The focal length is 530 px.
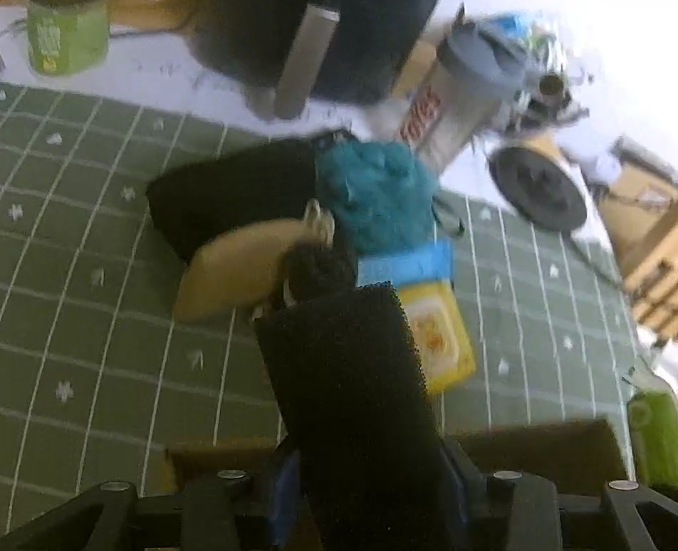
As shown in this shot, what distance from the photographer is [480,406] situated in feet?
1.450

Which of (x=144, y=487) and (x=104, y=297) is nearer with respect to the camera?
(x=144, y=487)

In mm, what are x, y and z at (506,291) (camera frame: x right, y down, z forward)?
(173, 15, 529)

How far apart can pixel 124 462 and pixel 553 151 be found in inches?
26.75

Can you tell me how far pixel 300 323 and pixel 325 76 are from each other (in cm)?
47.4

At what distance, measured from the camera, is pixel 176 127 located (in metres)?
0.496

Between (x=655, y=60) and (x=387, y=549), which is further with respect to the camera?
(x=655, y=60)

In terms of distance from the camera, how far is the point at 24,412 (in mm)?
313

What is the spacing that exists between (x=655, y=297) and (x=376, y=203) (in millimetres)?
533

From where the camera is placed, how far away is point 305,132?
55.2cm

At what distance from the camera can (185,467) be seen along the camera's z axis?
19.6 cm

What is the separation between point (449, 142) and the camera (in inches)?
20.54

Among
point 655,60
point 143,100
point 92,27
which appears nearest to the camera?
point 92,27

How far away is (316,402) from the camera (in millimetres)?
124

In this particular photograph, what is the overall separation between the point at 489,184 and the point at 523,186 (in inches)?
1.85

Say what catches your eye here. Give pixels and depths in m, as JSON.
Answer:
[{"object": "brown box", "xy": [548, 445], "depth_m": 0.285}]

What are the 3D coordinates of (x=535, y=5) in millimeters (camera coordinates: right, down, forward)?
(321, -466, 769)

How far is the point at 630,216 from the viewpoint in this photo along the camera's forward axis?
2.548ft
